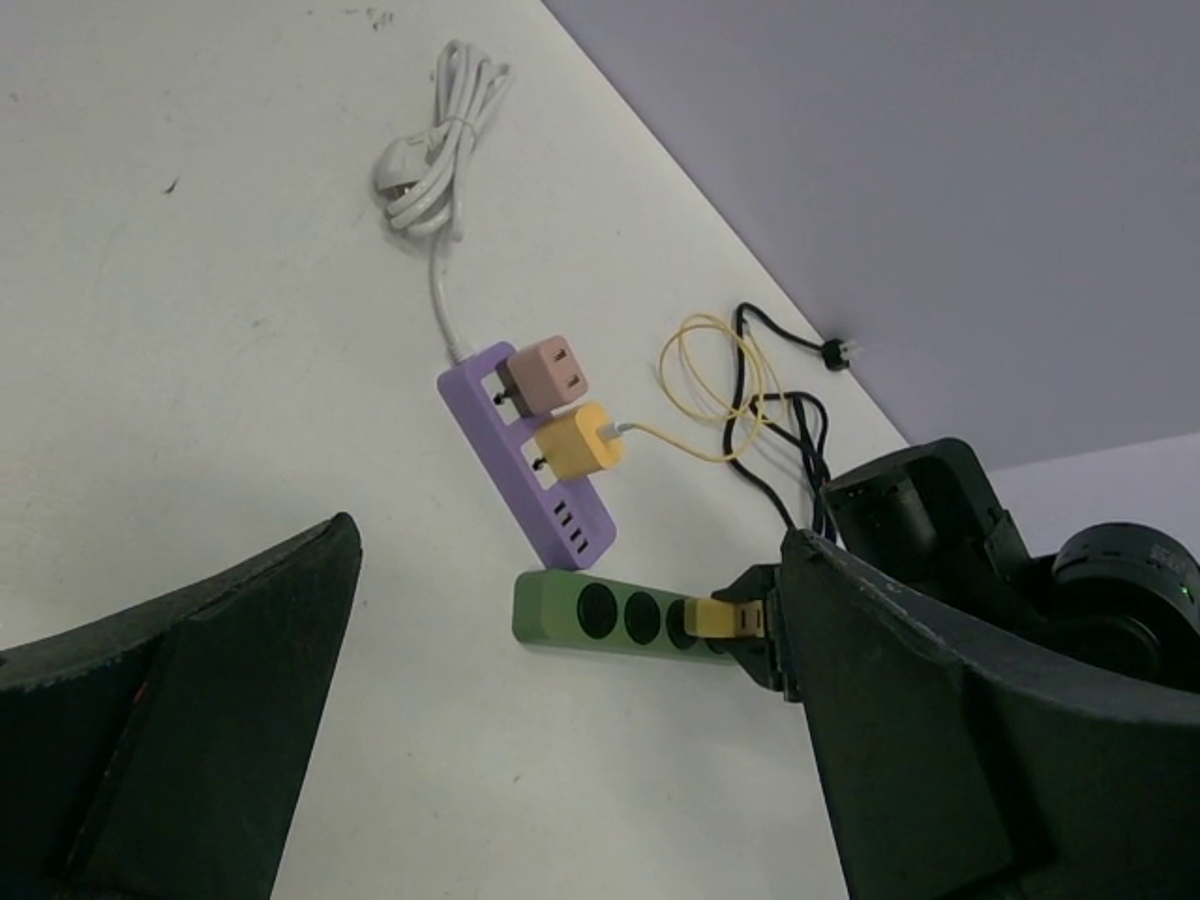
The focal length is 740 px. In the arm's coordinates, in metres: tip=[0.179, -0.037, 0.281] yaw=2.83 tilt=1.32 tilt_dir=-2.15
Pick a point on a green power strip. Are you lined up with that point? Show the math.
Green power strip: at (576, 610)
Going straight down, the gripper lands at: (146, 621)
Gap right in the picture ≈ 0.239 m
Gap up in the picture ≈ 0.027 m
Picture right, in the arm's axes = (cos(yaw), sin(yaw)) = (cos(2.83), sin(2.83)) = (-0.952, 0.307)
Picture up, in the arm's axes = (-sin(yaw), cos(yaw)) = (-0.307, -0.952)
Move = gap right × picture right + gap up × picture up = 0.239 × (-0.952, 0.307) + 0.027 × (-0.307, -0.952) = (-0.236, 0.048) m
Goal = tip + move = (0.179, -0.037) + (-0.236, 0.048) = (-0.057, 0.011) m
Length of the move = √((-0.236)² + 0.048²) = 0.241 m
Lined up (within 0.02 m)? 0.241 ≥ 0.02, so no
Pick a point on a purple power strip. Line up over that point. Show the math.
Purple power strip: at (565, 520)
Going straight down, the gripper lands at: (146, 621)
Gap right in the picture ≈ 0.229 m
Gap up in the picture ≈ 0.085 m
Picture right, in the arm's axes = (cos(yaw), sin(yaw)) = (cos(2.83), sin(2.83)) = (-0.952, 0.307)
Picture up, in the arm's axes = (-sin(yaw), cos(yaw)) = (-0.307, -0.952)
Move = gap right × picture right + gap up × picture up = 0.229 × (-0.952, 0.307) + 0.085 × (-0.307, -0.952) = (-0.244, -0.011) m
Goal = tip + move = (0.179, -0.037) + (-0.244, -0.011) = (-0.065, -0.048) m
Length of the move = √((-0.244)² + (-0.011)²) = 0.244 m
Lined up before moving (within 0.02 m)? 0.244 ≥ 0.02, so no
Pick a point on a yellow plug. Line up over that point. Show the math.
Yellow plug: at (582, 445)
Going straight down, the gripper lands at: (146, 621)
Gap right in the picture ≈ 0.204 m
Gap up in the picture ≈ 0.123 m
Picture right, in the arm's axes = (cos(yaw), sin(yaw)) = (cos(2.83), sin(2.83)) = (-0.952, 0.307)
Picture up, in the arm's axes = (-sin(yaw), cos(yaw)) = (-0.307, -0.952)
Move = gap right × picture right + gap up × picture up = 0.204 × (-0.952, 0.307) + 0.123 × (-0.307, -0.952) = (-0.232, -0.054) m
Goal = tip + move = (0.179, -0.037) + (-0.232, -0.054) = (-0.053, -0.091) m
Length of the move = √((-0.232)² + (-0.054)²) = 0.238 m
Lined up before moving (within 0.02 m)? 0.238 ≥ 0.02, so no
